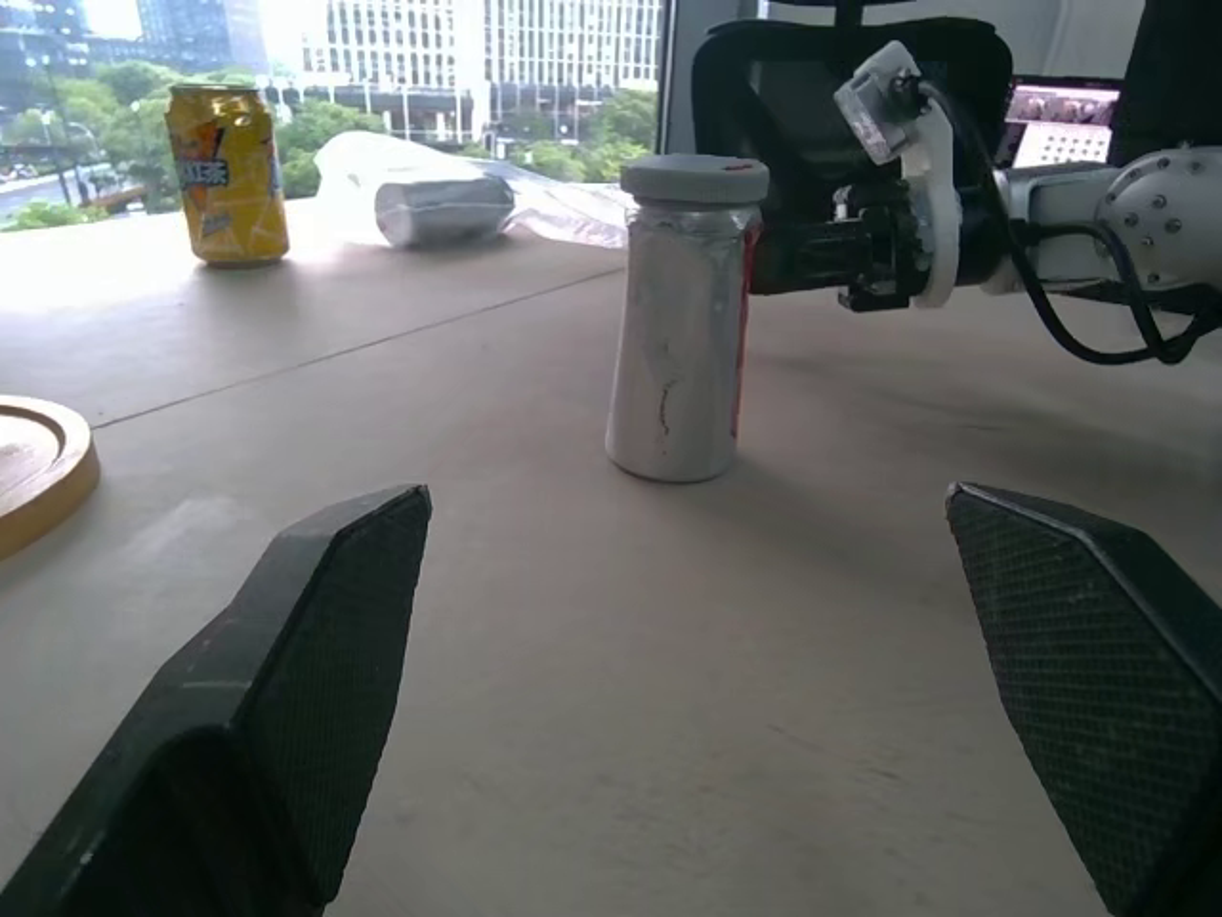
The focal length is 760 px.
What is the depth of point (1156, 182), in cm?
30.5
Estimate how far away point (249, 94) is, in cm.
48.1
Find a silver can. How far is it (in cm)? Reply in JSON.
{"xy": [694, 228], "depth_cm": 25.2}
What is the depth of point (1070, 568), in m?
0.076
